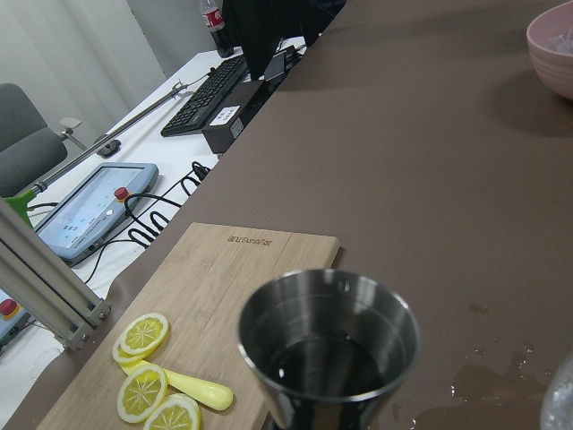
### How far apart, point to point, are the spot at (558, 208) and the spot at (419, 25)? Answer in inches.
25.4

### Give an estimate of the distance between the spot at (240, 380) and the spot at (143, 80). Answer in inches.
91.4

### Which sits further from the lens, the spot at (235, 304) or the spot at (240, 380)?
spot at (235, 304)

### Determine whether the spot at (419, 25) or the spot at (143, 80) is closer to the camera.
spot at (419, 25)

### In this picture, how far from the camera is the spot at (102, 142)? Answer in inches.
45.0

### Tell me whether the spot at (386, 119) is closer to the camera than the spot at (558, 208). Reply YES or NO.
NO.

